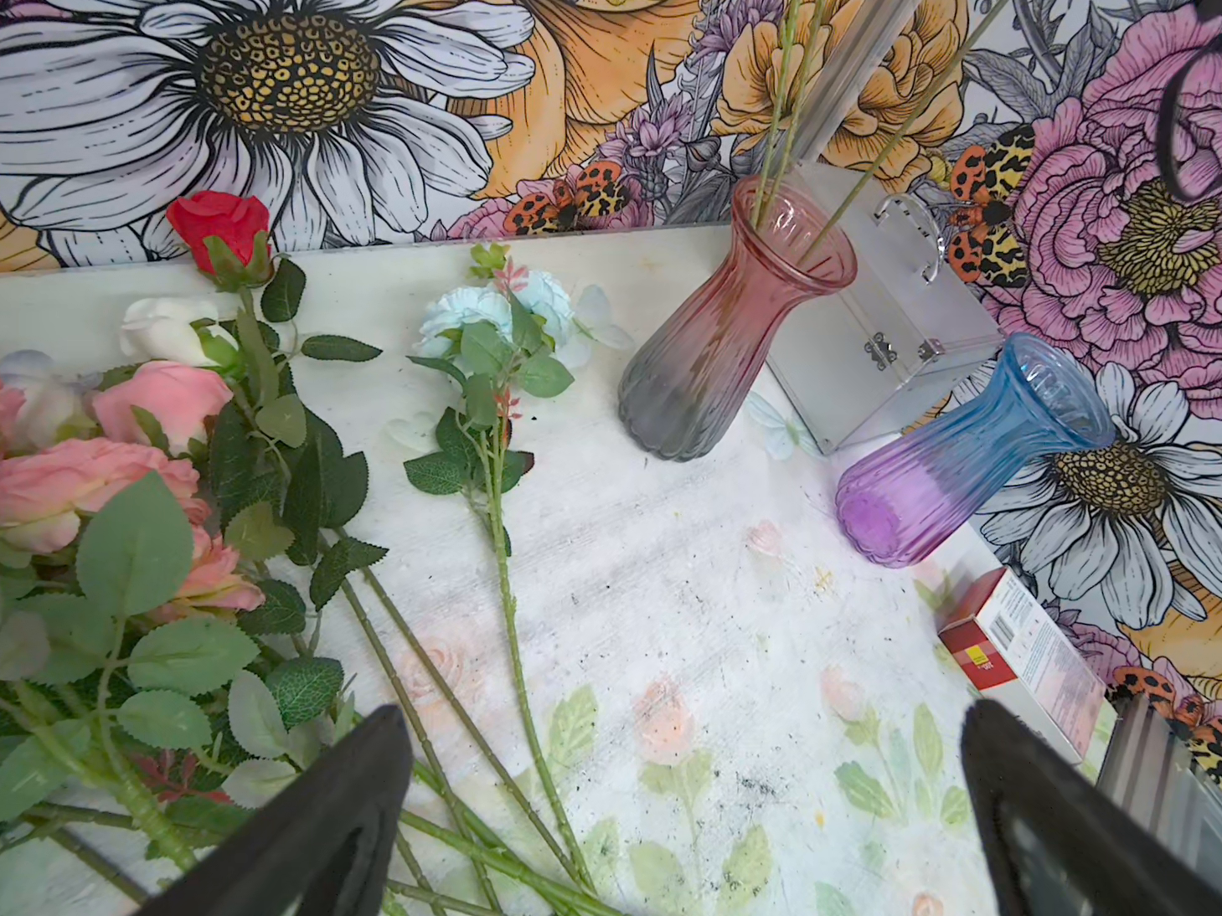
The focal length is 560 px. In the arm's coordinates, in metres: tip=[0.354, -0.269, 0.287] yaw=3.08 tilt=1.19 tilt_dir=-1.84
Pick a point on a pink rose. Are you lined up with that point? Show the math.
Pink rose: at (183, 395)
Where the gripper would land if it went straight down: (450, 846)
Error right in the image ≈ -0.193 m
Error up in the image ≈ 0.184 m
Image right, in the arm's axes = (cos(yaw), sin(yaw)) = (cos(3.08), sin(3.08)) = (-0.998, 0.062)
Image up, in the arm's axes = (-sin(yaw), cos(yaw)) = (-0.062, -0.998)
Move = error right × image right + error up × image up = -0.193 × (-0.998, 0.062) + 0.184 × (-0.062, -0.998) = (0.181, -0.196) m
Target = tip + move = (0.354, -0.269) + (0.181, -0.196) = (0.535, -0.465) m
Distance to move = √(0.181² + (-0.196)²) = 0.267 m
Lined up (within 0.02 m)? 0.267 ≥ 0.02, so no
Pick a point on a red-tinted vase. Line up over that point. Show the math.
Red-tinted vase: at (697, 363)
Where the gripper would land if it went straight down: (450, 846)
Error right in the image ≈ 0.096 m
Error up in the image ≈ 0.282 m
Image right, in the arm's axes = (cos(yaw), sin(yaw)) = (cos(3.08), sin(3.08)) = (-0.998, 0.062)
Image up, in the arm's axes = (-sin(yaw), cos(yaw)) = (-0.062, -0.998)
Move = error right × image right + error up × image up = 0.096 × (-0.998, 0.062) + 0.282 × (-0.062, -0.998) = (-0.113, -0.275) m
Target = tip + move = (0.354, -0.269) + (-0.113, -0.275) = (0.241, -0.544) m
Distance to move = √((-0.113)² + (-0.275)²) = 0.297 m
Lined up to begin with (within 0.02 m)? 0.297 ≥ 0.02, so no
